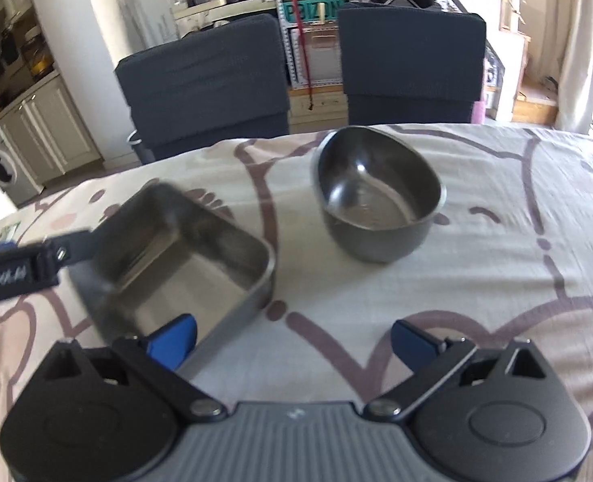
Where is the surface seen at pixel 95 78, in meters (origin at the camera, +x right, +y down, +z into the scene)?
(-1.277, -1.055, 1.395)

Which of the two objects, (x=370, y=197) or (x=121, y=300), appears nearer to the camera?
(x=121, y=300)

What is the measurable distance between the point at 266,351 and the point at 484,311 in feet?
0.460

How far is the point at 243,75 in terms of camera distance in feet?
1.966

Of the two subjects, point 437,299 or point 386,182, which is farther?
point 386,182

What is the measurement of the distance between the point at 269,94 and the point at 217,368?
0.639 m

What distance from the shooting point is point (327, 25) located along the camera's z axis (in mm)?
1337

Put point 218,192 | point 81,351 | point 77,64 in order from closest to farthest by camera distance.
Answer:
point 81,351, point 218,192, point 77,64

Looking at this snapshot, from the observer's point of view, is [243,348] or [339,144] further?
[339,144]

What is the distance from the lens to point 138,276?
21.2 cm

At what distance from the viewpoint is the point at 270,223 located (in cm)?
23.7

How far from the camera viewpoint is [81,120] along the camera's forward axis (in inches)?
63.96

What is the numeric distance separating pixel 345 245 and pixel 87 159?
2.468 m

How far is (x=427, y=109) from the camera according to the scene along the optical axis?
70.7 cm

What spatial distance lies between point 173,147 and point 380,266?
684 millimetres

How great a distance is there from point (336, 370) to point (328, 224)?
9.0 cm

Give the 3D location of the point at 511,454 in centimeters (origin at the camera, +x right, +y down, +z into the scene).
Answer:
(4.0, 3.9, 3.4)

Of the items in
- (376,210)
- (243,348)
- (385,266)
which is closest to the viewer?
(243,348)

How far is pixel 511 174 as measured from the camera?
0.239 metres

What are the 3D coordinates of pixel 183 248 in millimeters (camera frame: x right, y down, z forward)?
(-89, 6, 225)

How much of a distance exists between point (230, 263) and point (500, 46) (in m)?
2.171

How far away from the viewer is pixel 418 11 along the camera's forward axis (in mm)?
504

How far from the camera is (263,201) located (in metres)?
0.253
